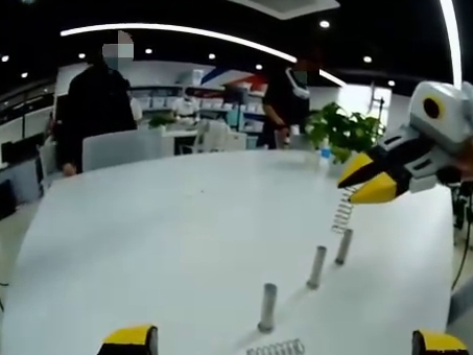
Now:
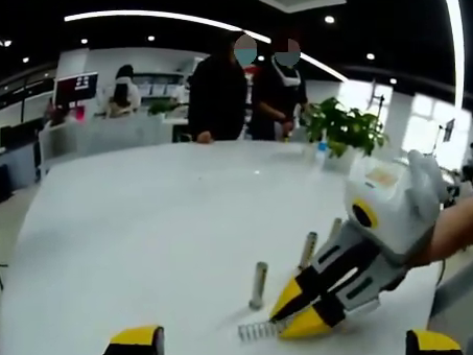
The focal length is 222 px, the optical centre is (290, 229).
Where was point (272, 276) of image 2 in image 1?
[281, 297]
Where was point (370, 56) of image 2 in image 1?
[367, 59]
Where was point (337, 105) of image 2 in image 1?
[338, 111]
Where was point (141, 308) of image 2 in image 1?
hidden
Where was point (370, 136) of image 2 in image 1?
[372, 139]
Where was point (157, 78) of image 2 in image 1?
[156, 91]
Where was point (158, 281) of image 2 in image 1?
[162, 303]
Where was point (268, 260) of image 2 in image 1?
[277, 281]
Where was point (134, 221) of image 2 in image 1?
[136, 240]
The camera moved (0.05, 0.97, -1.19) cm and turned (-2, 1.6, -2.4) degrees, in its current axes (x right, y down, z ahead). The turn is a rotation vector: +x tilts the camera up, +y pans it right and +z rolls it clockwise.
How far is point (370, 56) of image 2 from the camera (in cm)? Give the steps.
Match in image 1: (367, 59)
Lens distortion: too large to triangulate
Depth by eye ≈ 353.5 cm
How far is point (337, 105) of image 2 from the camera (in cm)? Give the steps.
Match in image 1: (338, 111)
Lens distortion: too large to triangulate
Depth by eye ≈ 91.5 cm
